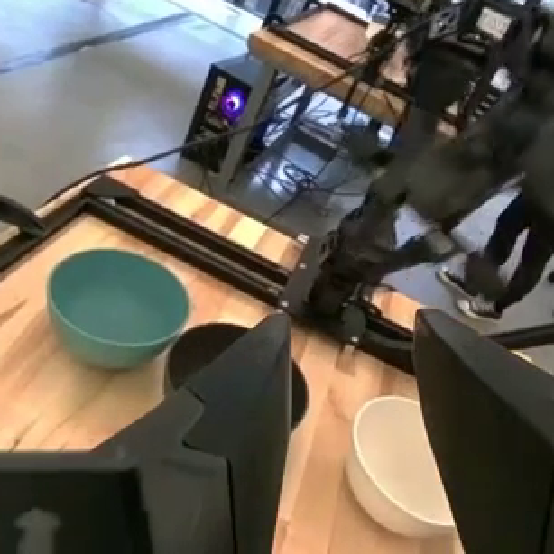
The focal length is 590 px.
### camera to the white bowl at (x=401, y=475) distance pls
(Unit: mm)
I'd estimate 642 mm.

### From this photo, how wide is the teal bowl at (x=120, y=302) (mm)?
Somewhere near 143 mm.

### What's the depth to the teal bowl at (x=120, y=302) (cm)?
Roughly 66.2 cm.

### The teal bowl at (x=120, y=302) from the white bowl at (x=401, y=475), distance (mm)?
Approximately 368 mm.

